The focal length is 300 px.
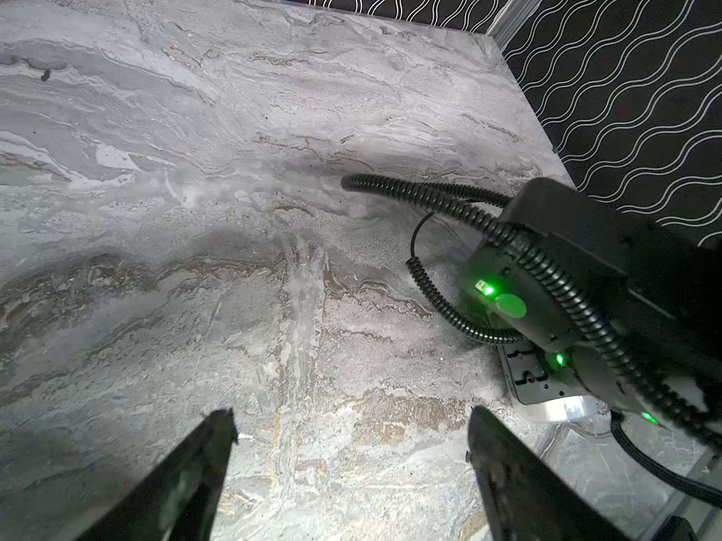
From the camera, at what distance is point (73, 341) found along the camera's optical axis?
20.7cm

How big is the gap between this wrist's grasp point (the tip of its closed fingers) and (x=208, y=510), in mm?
43

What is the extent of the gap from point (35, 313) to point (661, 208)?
74.6 cm

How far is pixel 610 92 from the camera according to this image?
0.50 metres

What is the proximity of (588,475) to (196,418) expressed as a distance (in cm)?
40.0

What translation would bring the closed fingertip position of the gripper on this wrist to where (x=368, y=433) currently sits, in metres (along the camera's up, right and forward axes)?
(-0.085, 0.009, 0.171)

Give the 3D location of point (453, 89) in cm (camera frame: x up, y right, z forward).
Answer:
(27.9, 15.1, 48.8)

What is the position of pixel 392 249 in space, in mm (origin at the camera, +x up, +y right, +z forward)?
(24, 34, 338)

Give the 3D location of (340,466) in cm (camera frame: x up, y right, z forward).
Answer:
(-14.8, -1.7, 25.2)

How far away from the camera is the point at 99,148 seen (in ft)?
0.82

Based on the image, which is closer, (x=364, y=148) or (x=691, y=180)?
(x=364, y=148)

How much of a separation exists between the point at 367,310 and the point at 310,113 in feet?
0.75

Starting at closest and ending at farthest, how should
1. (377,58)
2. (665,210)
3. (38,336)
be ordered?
1. (38,336)
2. (377,58)
3. (665,210)

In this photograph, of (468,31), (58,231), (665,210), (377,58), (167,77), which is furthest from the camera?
(468,31)

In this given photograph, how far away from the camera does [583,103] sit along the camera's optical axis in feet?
1.76

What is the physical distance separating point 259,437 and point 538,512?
0.22 meters

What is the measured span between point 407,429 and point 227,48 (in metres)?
0.43

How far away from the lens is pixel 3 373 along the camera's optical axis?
18.9 centimetres

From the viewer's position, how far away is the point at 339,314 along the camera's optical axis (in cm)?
29.0

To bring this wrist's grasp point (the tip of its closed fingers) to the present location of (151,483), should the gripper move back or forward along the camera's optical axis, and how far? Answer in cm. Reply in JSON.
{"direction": "back", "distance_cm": 3.1}

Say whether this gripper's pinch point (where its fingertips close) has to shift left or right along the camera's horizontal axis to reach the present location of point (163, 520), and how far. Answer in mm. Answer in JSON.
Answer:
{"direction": "left", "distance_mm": 39}

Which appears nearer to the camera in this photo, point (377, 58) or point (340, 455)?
point (340, 455)

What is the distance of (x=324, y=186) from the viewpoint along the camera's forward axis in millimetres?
330

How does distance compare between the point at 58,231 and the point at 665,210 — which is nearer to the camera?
the point at 58,231

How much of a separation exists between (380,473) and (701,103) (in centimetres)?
60.6

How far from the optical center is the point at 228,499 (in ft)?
0.71

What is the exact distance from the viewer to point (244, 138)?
12.17 inches
